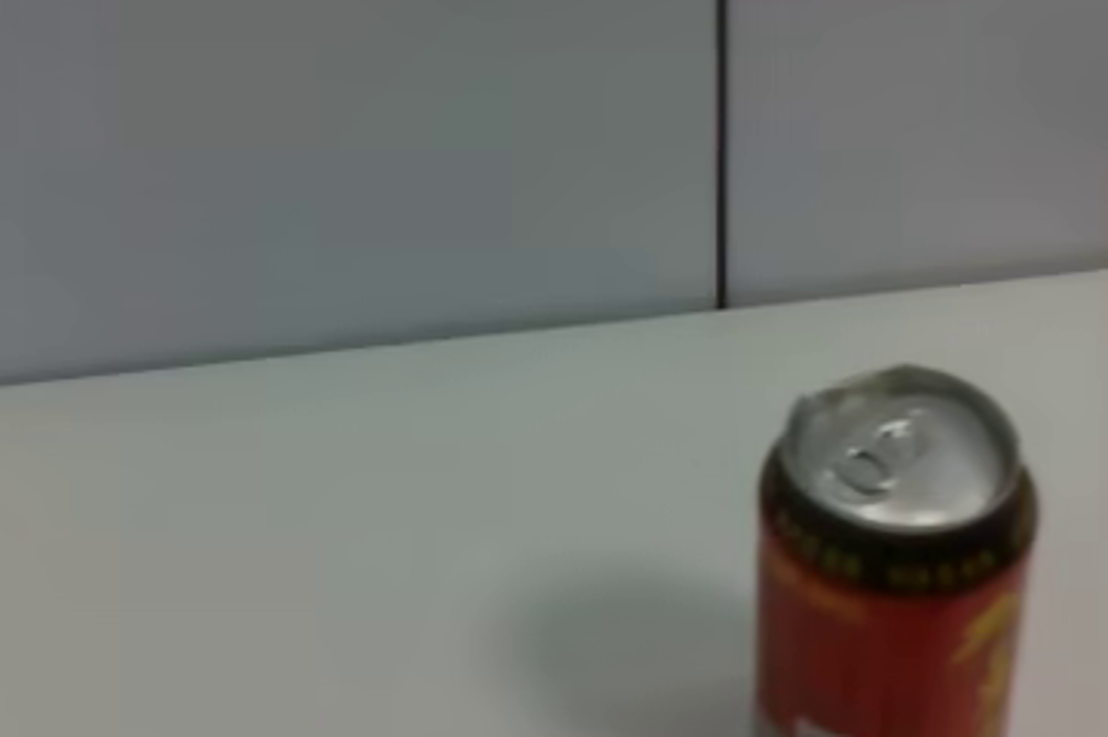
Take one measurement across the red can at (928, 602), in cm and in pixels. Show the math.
Real span ~ 5.8 cm
Edge pixels: (758, 595), (1021, 606)
Span in the image = sqrt((1021 - 758)**2 + (606 - 595)**2) = 263 px
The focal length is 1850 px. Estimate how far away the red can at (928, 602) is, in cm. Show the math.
Distance from the camera = focal length * real span / span in the image = 1850 * 5.8 / 263 = 40.8 cm
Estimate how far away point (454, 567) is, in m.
0.540
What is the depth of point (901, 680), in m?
0.418
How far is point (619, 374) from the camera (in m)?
0.606
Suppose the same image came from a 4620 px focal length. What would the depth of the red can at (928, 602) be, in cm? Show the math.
Distance from the camera = focal length * real span / span in the image = 4620 * 5.8 / 263 = 101.9 cm
